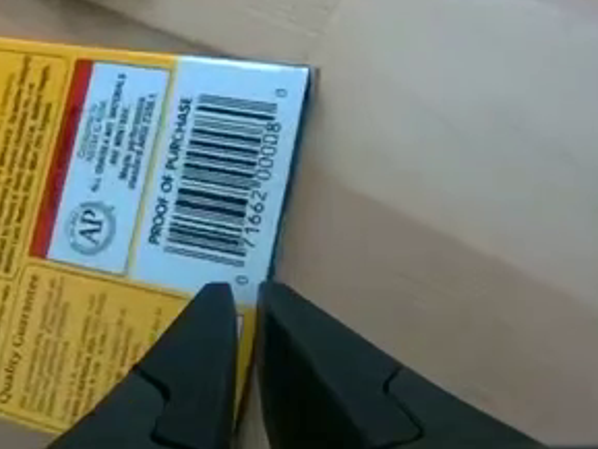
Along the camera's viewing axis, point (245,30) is 13.1 centimetres out.
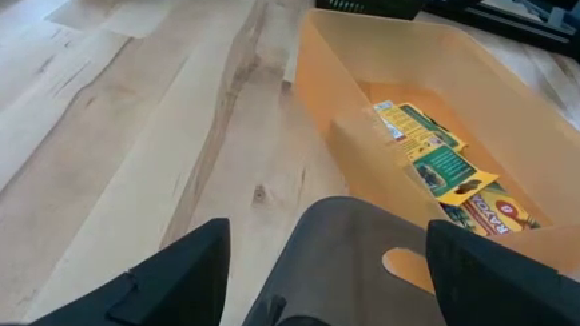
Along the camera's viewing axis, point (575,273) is 31.7 centimetres out.
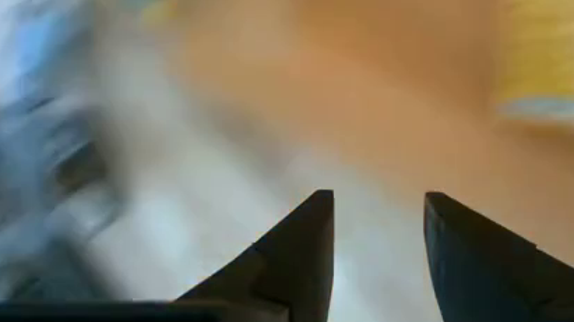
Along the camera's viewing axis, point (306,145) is 24.4 centimetres out.
